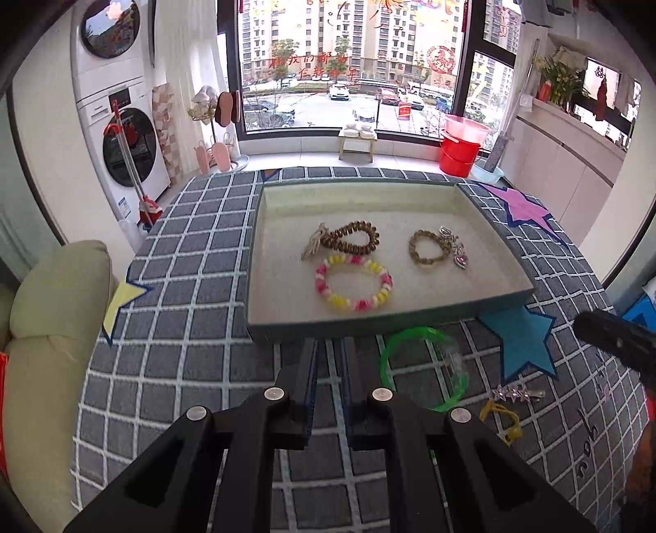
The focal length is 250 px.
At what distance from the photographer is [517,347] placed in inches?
7.73

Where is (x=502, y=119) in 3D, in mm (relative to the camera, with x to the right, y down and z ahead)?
(1413, -1326, 1410)

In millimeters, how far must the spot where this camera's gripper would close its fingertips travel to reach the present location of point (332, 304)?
94

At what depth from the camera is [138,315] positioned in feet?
0.69

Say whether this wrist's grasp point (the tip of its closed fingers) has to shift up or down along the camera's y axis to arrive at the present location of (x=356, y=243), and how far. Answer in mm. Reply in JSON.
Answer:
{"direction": "up", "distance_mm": 76}

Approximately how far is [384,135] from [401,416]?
2.04 metres

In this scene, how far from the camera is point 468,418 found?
5.8 cm

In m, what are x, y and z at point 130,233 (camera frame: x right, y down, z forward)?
(-0.937, -0.218, 0.894)

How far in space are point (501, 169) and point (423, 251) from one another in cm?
214.7

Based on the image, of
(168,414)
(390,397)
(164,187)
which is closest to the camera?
(390,397)

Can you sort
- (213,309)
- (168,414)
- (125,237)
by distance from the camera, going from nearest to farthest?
(168,414)
(213,309)
(125,237)

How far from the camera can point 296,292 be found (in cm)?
23.3

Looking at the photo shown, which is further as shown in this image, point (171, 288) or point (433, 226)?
point (433, 226)

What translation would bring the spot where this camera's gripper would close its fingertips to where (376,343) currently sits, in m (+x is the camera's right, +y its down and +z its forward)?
(0.038, 0.017, 0.073)

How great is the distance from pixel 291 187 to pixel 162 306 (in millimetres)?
214

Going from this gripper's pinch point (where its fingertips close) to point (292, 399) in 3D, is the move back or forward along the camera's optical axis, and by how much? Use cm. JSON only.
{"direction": "back", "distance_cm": 5.8}

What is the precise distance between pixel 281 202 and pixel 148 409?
0.929 ft

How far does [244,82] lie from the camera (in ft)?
4.57

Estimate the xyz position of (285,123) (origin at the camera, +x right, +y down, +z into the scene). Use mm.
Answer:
(-357, -1243, 1700)

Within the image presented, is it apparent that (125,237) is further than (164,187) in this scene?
No

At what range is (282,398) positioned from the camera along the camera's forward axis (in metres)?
0.07

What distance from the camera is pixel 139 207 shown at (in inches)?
40.33

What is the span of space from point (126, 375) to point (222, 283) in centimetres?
13.8

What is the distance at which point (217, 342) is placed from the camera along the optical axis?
0.20 meters

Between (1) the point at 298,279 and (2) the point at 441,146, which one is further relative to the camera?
(2) the point at 441,146

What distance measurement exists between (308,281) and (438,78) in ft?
6.88

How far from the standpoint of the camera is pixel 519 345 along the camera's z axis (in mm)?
198
